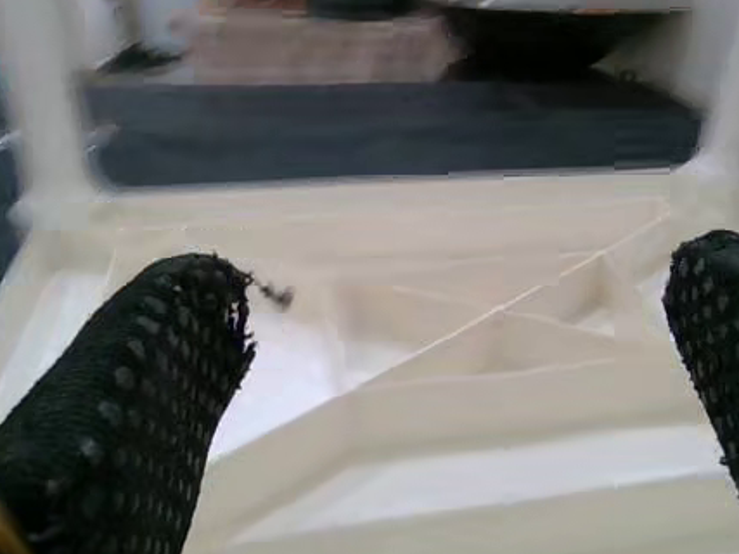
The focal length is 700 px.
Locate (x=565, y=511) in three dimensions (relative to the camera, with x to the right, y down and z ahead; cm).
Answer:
(6.6, 7.9, 23.5)

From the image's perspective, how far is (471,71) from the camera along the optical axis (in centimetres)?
99.0

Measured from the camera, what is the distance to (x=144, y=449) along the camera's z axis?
7.0 centimetres

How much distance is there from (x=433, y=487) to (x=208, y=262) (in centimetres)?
19.3

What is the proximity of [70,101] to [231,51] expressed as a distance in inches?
34.60

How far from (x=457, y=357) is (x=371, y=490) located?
0.081 metres

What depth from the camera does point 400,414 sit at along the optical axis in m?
0.281

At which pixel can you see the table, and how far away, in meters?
(445, 364), 0.315 meters

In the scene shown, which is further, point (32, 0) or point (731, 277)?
point (32, 0)

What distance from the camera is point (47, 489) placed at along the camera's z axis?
5.9cm

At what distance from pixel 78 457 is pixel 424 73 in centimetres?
125.4

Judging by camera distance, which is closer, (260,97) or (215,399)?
(215,399)

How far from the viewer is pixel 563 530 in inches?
9.33

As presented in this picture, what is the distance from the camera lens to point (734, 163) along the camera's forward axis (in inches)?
18.78

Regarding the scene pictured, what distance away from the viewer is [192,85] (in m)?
0.862

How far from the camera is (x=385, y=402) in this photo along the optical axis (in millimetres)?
280

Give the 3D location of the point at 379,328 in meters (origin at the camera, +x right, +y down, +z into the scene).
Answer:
(0.006, 0.026, 0.358)

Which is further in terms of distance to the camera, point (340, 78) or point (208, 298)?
point (340, 78)
